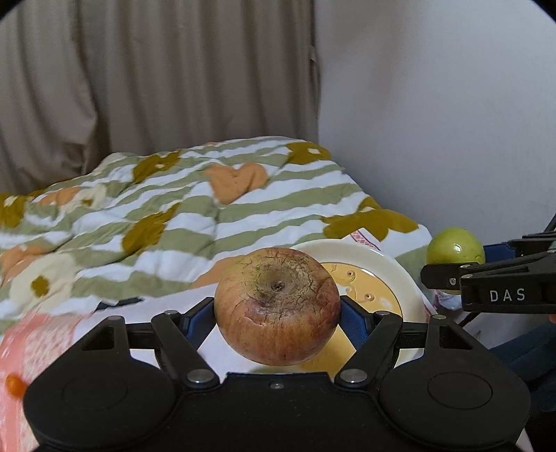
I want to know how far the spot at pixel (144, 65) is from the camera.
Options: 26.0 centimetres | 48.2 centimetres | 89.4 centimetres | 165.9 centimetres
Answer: 89.4 centimetres
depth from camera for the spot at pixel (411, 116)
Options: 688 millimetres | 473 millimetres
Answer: 688 millimetres
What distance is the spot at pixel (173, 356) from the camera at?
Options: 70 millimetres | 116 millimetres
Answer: 70 millimetres
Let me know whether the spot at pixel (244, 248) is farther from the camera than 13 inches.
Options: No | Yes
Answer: Yes
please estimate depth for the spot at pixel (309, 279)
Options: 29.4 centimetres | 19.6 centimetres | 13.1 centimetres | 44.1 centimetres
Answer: 13.1 centimetres
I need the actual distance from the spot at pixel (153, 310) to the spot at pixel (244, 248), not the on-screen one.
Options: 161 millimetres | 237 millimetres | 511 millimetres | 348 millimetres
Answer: 348 millimetres
